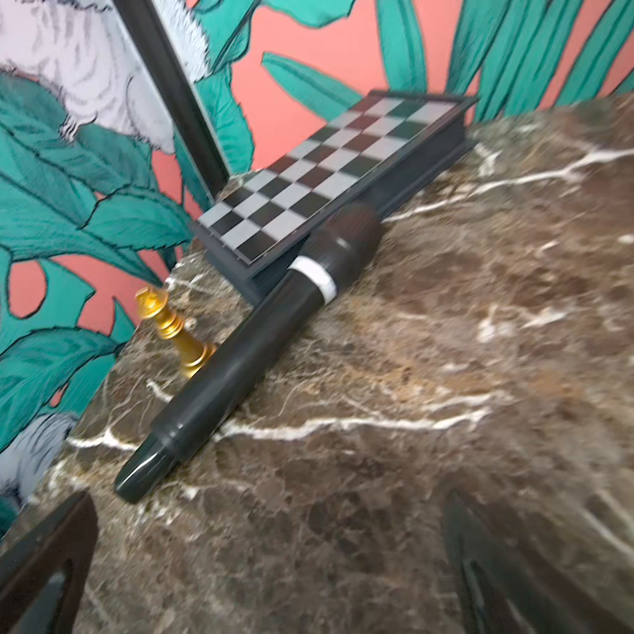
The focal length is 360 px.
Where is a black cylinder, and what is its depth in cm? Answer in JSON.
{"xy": [249, 339], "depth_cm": 22.3}
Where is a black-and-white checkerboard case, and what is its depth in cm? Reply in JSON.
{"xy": [328, 180], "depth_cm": 30.0}
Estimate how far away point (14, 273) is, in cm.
29.4
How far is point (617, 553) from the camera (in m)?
0.128
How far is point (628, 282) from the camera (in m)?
0.189
